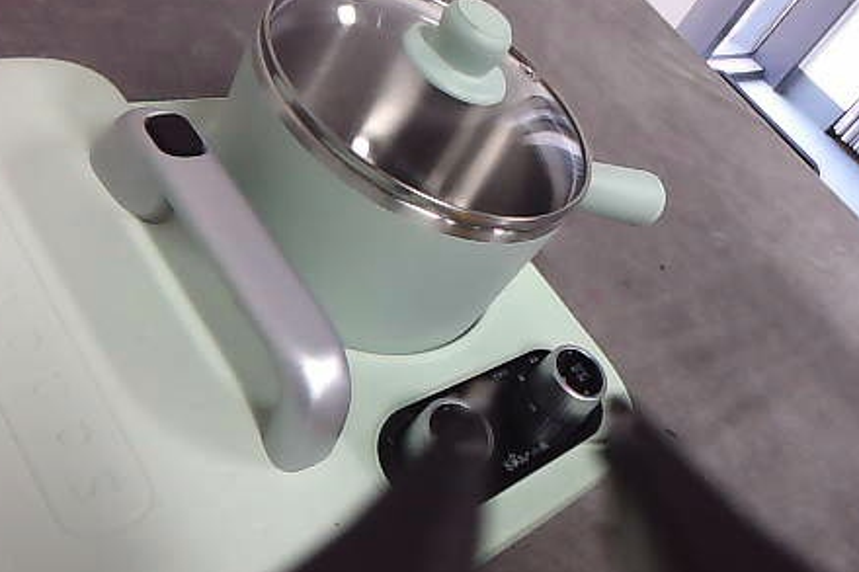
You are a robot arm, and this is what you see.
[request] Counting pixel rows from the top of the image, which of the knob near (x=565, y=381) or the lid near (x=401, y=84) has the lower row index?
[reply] The lid.
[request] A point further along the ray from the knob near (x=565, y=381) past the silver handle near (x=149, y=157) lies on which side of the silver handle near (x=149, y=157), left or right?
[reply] Left.
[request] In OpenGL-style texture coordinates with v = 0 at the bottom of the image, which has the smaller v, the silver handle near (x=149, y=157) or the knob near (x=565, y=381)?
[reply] The knob.
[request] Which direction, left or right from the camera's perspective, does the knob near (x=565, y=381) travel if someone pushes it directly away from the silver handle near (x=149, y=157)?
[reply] Right.
